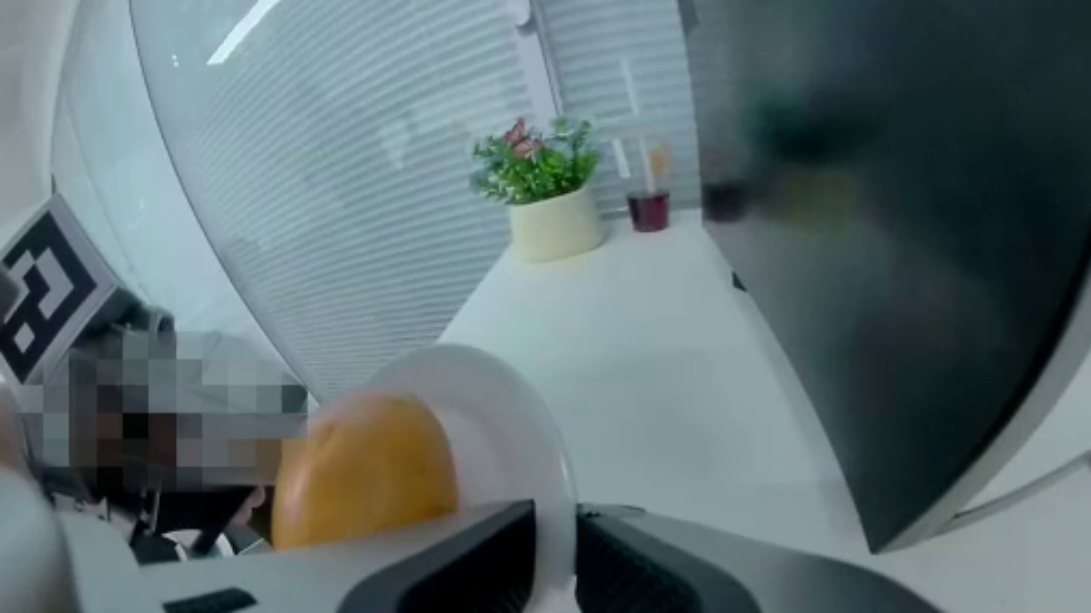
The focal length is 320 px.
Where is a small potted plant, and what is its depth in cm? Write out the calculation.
Position in the image: (534, 175)
Edges: (533, 129), (540, 260)
Apparent span = sqrt((540 - 533)**2 + (260 - 129)**2) = 131 px
Real span ~ 16.2 cm
Distance = focal length * real span / apparent span = 320 * 16.2 / 131 = 39.6 cm
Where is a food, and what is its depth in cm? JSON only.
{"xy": [328, 491], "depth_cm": 9.5}
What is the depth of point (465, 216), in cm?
57.0
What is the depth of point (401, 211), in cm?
58.2
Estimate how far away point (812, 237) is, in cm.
11.5
